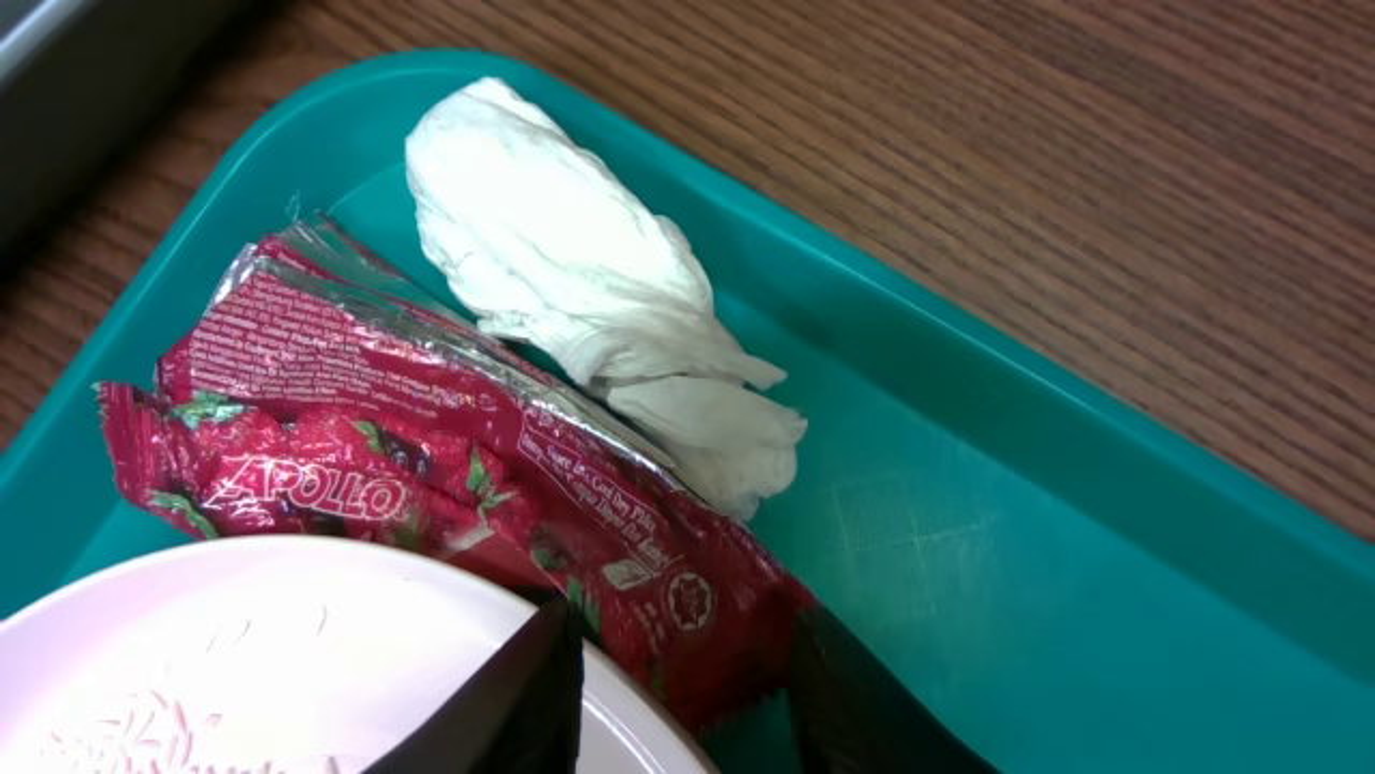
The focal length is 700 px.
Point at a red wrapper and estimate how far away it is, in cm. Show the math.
Position in the image: (346, 418)
Edges: (190, 336), (739, 708)
Apparent size = sqrt((739 - 190)^2 + (708 - 336)^2) = 663 px
Physical size: about 11.8 cm
Depth = focal length * physical size / apparent size = 700 * 11.8 / 663 = 12.5 cm
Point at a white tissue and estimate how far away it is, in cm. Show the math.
Position in the image: (574, 271)
Edges: (412, 133), (793, 462)
Apparent size = sqrt((793 - 412)^2 + (462 - 133)^2) = 503 px
Physical size: about 8.6 cm
Depth = focal length * physical size / apparent size = 700 * 8.6 / 503 = 12.0 cm
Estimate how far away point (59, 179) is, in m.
0.15
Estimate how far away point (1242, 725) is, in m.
0.12
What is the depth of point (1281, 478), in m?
0.13
